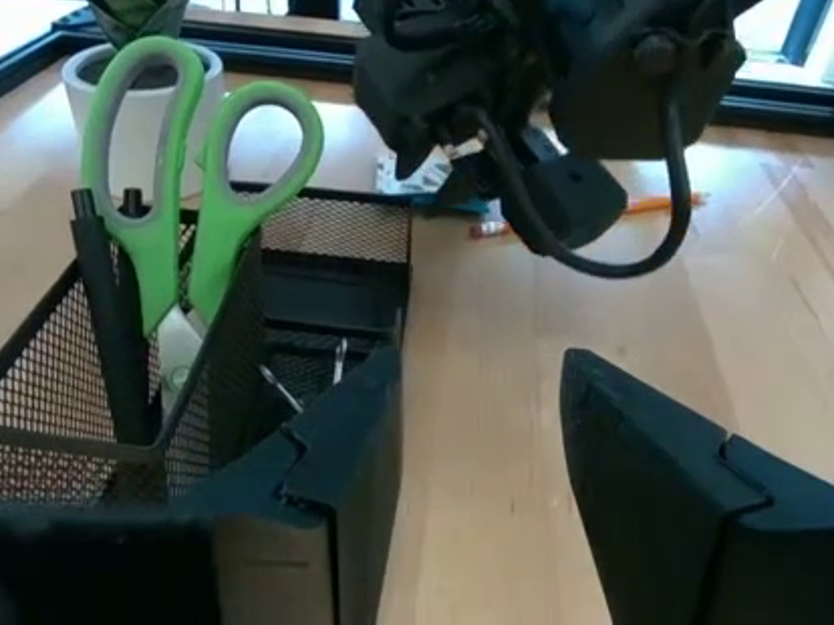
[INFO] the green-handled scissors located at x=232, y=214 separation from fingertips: 15.6 cm.
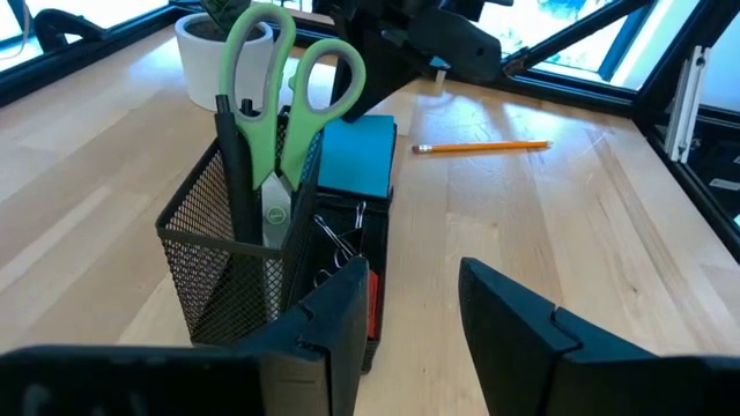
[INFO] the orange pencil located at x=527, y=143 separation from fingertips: 40.4 cm.
